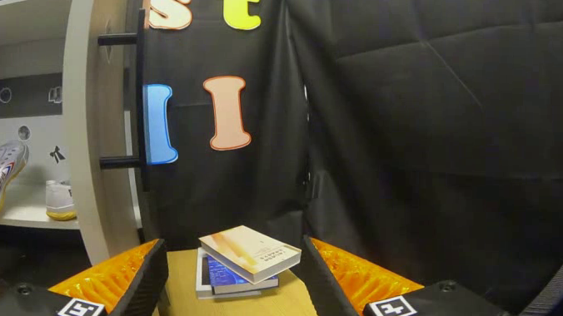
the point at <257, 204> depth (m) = 1.191
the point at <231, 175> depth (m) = 1.105
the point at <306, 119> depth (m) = 1.178
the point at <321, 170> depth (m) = 1.170
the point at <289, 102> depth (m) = 1.166
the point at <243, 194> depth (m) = 1.148
